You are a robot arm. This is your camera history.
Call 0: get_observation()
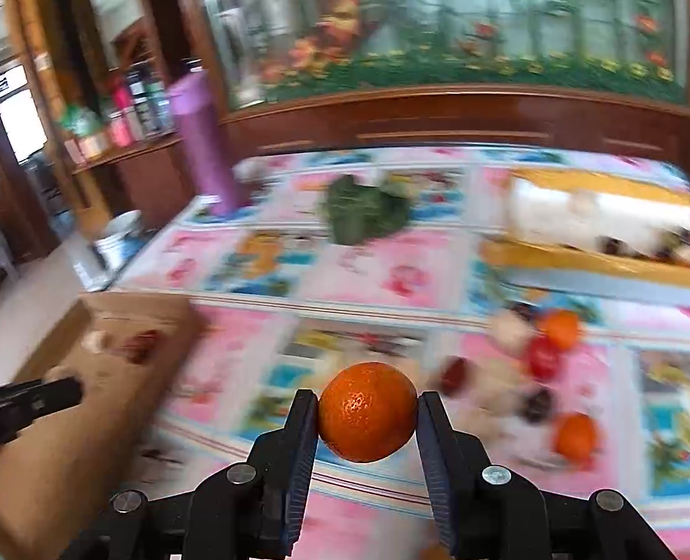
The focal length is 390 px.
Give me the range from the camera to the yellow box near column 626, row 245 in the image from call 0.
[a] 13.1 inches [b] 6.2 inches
[a] 13.1 inches
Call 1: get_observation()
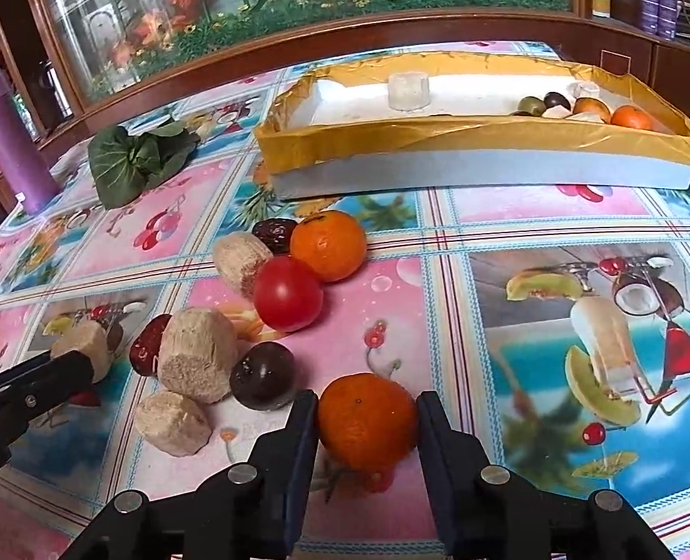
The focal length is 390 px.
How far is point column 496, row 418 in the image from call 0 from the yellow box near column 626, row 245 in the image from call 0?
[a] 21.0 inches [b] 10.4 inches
[b] 10.4 inches
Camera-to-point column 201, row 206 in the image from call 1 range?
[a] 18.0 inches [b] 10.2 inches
[b] 10.2 inches
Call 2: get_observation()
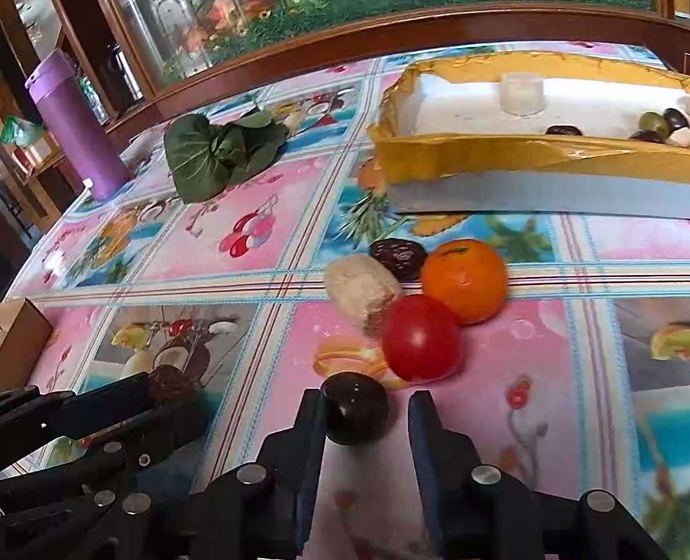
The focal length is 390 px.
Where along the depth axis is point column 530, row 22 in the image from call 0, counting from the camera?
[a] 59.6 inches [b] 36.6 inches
[b] 36.6 inches
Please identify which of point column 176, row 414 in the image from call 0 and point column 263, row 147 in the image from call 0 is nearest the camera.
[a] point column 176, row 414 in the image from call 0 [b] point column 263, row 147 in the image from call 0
[a] point column 176, row 414 in the image from call 0
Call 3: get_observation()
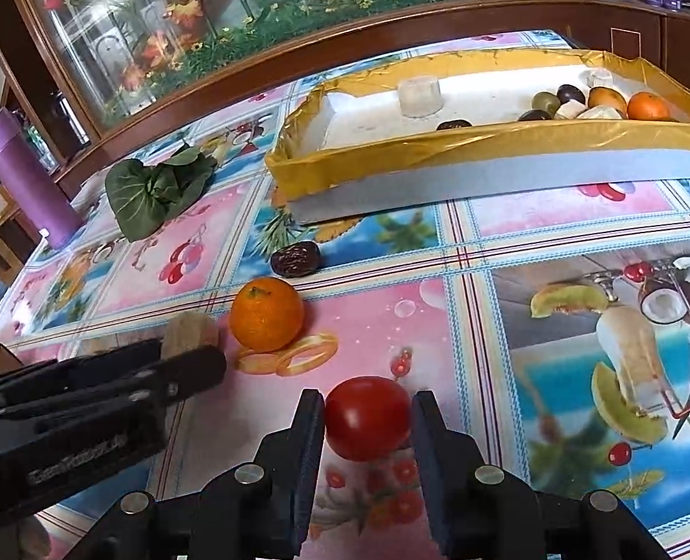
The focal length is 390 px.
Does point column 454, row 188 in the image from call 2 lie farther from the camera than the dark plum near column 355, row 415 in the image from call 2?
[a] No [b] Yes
[b] Yes
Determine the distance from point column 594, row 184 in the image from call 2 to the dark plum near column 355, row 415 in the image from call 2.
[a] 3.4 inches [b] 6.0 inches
[b] 6.0 inches
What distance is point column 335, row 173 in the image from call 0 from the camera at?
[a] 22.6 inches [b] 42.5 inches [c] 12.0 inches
[a] 22.6 inches
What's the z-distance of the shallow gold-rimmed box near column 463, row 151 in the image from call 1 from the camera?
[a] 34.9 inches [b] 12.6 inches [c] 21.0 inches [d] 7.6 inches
[d] 7.6 inches
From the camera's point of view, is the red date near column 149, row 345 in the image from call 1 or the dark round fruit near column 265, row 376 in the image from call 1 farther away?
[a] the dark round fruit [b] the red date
[b] the red date
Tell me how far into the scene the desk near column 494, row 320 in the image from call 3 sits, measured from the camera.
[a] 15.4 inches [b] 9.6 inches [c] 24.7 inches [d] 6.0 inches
[d] 6.0 inches
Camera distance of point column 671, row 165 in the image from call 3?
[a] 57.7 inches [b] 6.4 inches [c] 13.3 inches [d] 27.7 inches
[b] 6.4 inches
